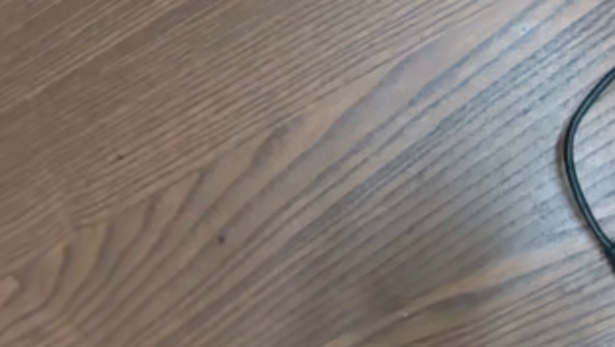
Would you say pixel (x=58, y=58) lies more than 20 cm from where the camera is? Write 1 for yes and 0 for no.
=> 1
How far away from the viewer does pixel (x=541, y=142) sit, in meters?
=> Looks like 0.323 m.
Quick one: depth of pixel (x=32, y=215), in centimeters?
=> Maybe 40.7 cm.
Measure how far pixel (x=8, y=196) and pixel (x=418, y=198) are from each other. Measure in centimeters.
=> Around 24.7 cm, point to point.
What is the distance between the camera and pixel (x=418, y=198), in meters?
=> Around 0.340 m.
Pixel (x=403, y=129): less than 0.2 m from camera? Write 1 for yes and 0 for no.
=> 0
